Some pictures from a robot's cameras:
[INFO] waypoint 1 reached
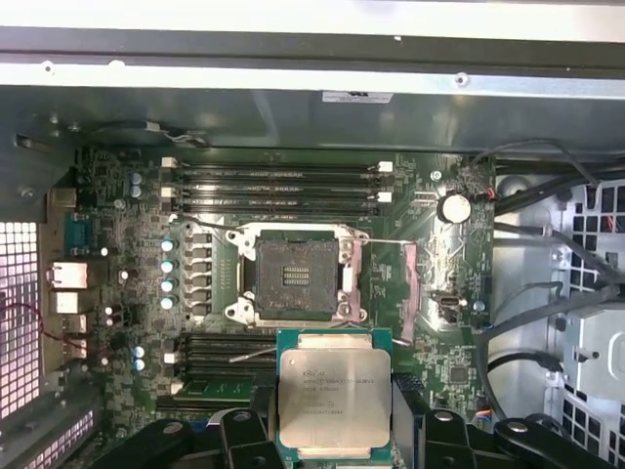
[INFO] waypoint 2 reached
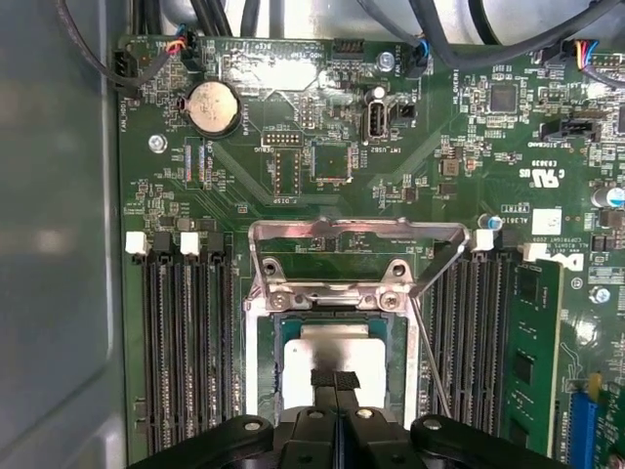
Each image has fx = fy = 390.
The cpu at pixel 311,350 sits 163 mm from the camera.
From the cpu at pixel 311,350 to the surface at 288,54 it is 125 mm.
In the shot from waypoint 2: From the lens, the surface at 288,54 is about 161 mm away.
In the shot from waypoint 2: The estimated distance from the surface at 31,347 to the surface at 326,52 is 150 mm.
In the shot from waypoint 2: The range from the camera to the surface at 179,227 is 164 mm.
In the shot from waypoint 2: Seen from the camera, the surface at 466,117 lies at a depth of 166 mm.
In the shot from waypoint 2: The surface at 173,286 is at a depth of 163 mm.
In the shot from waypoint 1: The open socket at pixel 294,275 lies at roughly 281 mm from the camera.
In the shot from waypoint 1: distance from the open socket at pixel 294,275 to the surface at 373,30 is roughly 183 mm
